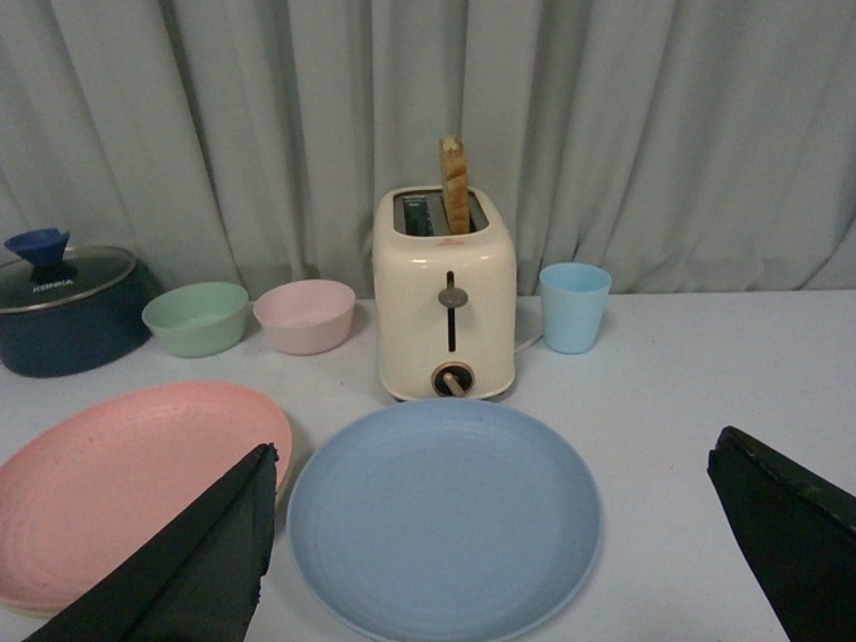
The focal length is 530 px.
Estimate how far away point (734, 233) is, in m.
0.657
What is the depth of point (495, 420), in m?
0.474
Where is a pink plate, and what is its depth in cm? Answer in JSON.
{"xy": [99, 482], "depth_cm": 44.1}
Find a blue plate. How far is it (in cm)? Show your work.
Location: (444, 520)
Endpoints: (286, 520), (601, 520)
Apparent size = 601 - 286 = 315 px
Real size ≈ 22.3 cm
Depth = focal length × real size / apparent size = 530 × 22.3 / 315 = 37.5 cm
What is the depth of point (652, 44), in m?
0.524
